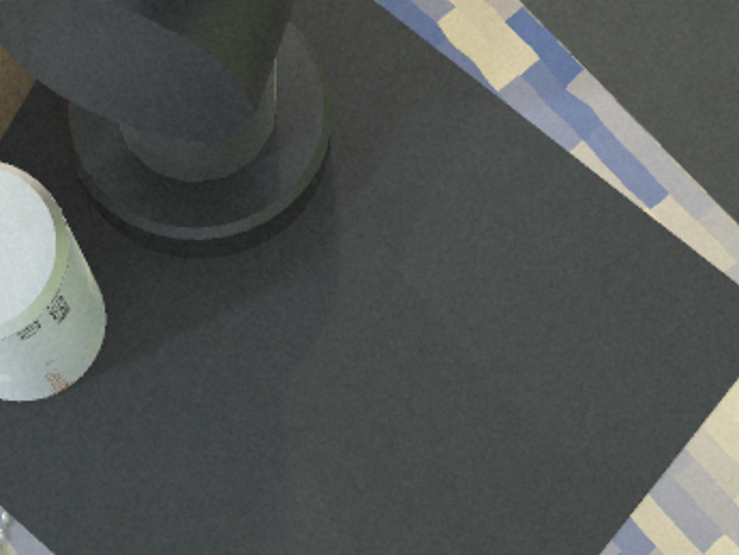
Query: Which sits in front relative to the camera, the spot at <290, 163> or the spot at <236, 52>?
Result: The spot at <236, 52>, it seems.
Query: Looking at this photo, what's the depth of the spot at <555, 333>?
Result: That's 22.5 inches.
Query: Could you estimate how far the spot at <285, 78> is from the camera?
Result: It's roughly 22.1 inches from the lens.
Query: Depth of the spot at <185, 307> from the viewer?
Result: About 22.1 inches from the camera.
Query: Estimate the camera's range to the spot at <260, 429>.
Result: Its depth is about 21.6 inches.
Query: Say the depth of the spot at <127, 211>.
Result: I'd say 21.2 inches.
